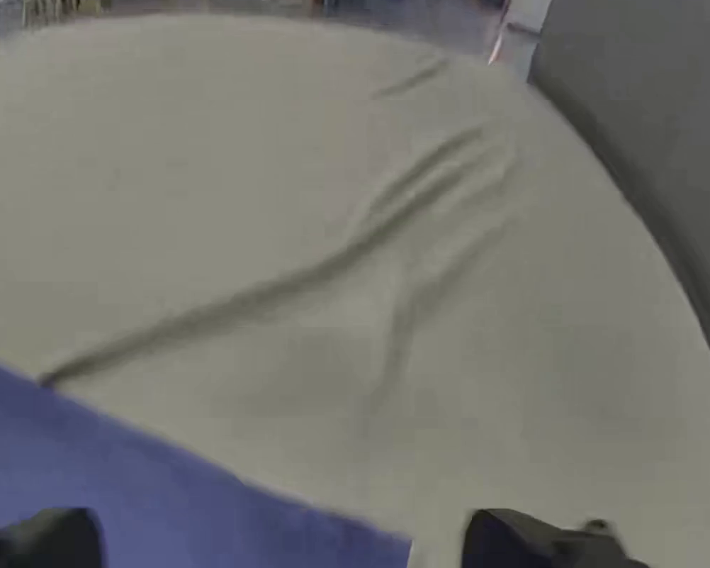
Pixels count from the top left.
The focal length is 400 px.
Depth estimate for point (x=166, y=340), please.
roughly 301 millimetres

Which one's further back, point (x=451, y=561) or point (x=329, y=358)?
point (x=329, y=358)

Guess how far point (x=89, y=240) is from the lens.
roughly 356 millimetres

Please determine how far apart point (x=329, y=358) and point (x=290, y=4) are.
roughly 4503 millimetres

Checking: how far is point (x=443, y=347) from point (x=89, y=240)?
roughly 371 millimetres

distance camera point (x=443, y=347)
roughly 363 millimetres

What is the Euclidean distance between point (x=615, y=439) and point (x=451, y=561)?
roughly 220 millimetres

